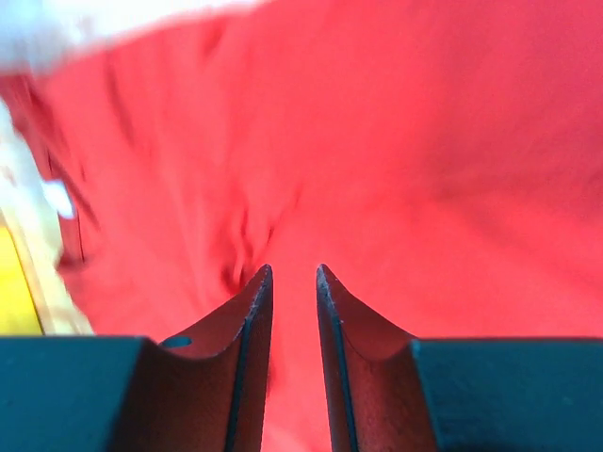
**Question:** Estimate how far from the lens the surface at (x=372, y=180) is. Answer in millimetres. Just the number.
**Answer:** 201

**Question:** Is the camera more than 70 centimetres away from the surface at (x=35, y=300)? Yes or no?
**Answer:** no

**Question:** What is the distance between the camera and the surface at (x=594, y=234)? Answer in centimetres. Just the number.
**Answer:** 16.5

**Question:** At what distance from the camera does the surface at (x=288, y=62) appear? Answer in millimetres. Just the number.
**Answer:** 204

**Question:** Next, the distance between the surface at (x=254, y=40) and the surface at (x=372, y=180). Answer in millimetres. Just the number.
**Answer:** 105

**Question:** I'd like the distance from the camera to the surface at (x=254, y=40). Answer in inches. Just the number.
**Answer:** 8.3

